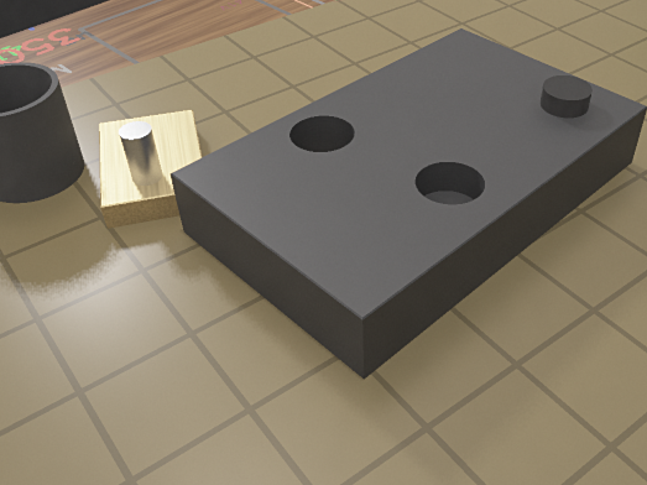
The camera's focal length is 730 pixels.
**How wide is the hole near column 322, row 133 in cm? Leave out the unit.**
3

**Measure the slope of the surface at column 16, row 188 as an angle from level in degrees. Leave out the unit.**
89

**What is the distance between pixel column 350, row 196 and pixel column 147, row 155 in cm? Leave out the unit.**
9

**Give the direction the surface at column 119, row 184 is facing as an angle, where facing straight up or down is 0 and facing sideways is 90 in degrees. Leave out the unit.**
0

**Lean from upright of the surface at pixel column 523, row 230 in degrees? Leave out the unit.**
0

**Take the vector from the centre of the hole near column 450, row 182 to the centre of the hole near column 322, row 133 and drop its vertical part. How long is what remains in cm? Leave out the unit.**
6

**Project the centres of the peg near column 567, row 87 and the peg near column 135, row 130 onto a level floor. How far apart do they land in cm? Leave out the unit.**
18

